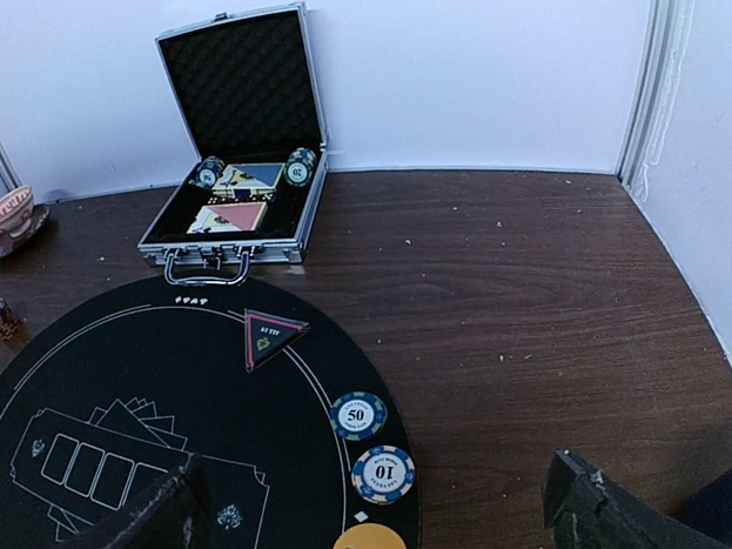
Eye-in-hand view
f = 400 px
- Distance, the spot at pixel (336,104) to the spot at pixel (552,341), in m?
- 0.410 m
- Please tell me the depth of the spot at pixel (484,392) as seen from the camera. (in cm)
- 29.9 cm
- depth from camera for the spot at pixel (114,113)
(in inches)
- 20.9 in
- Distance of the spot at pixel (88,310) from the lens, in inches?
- 15.5 in
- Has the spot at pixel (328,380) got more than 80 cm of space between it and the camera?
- No
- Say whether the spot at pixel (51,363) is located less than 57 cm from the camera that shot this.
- Yes
